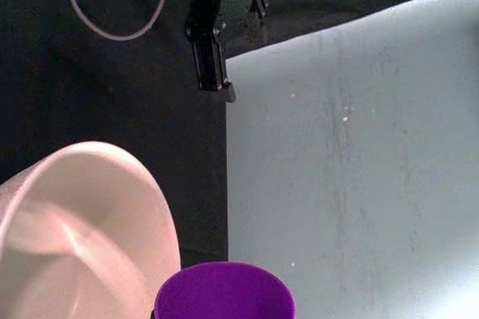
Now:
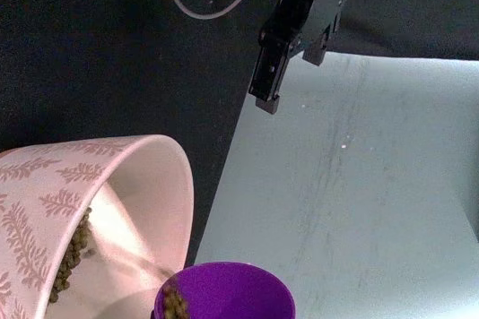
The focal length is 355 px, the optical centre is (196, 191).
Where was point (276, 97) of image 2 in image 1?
[228, 84]
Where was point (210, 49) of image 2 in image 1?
[165, 69]
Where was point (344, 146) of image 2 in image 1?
[345, 118]
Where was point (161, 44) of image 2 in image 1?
[106, 77]
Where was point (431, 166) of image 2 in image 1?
[440, 105]
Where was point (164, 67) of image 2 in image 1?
[118, 97]
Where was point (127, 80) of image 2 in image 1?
[81, 116]
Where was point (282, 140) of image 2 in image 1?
[283, 134]
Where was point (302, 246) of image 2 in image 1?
[340, 229]
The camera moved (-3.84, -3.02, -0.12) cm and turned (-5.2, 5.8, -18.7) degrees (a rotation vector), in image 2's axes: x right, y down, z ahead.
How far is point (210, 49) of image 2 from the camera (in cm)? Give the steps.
Same point in image 1: (165, 69)
Lens distortion: small
Without the rotation = (165, 69) rotated by (5.2, -5.8, 18.7) degrees = (175, 21)
Parallax in x = 175 − 210 = -35 px
Pixels from centre = 175 − 196 = -21 px
Depth = (focal length × move right − pixels from centre × move ahead) ÷ parallax = (355 × (-3.84) − (-21) × (-0.12)) ÷ (-35) = (-1363.2 − 2.52) ÷ (-35) = -1365.72 ÷ (-35) = 39.0 cm
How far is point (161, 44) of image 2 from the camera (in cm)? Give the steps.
Same point in image 1: (106, 77)
Lens distortion: small
Without the rotation = (106, 77) rotated by (5.2, -5.8, 18.7) degrees = (113, 6)
Parallax in x = 113 − 161 = -48 px
Pixels from centre = 113 − 196 = -83 px
Depth = (focal length × move right − pixels from centre × move ahead) ÷ parallax = (355 × (-3.84) − (-83) × (-0.12)) ÷ (-48) = (-1363.2 − 9.96) ÷ (-48) = -1373.16 ÷ (-48) = 28.6 cm
